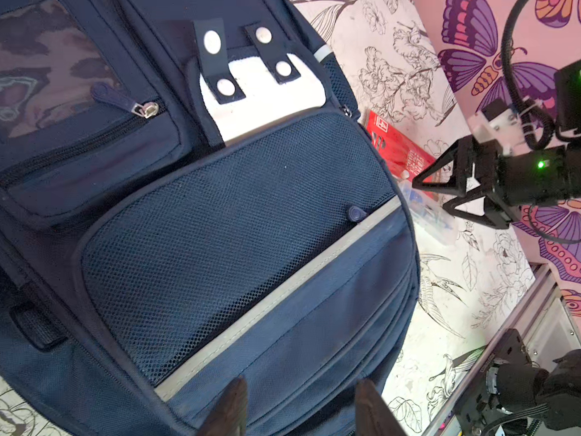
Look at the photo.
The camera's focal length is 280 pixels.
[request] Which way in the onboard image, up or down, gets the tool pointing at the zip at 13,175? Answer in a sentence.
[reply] Move up in the image.
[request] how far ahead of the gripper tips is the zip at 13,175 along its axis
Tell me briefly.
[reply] Close to 10.9 centimetres.
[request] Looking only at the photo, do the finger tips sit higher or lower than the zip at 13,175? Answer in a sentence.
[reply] In the photo, the finger tips appear lower than the zip at 13,175.
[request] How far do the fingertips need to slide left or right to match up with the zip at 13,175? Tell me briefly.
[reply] Something like 17.4 centimetres to the left.
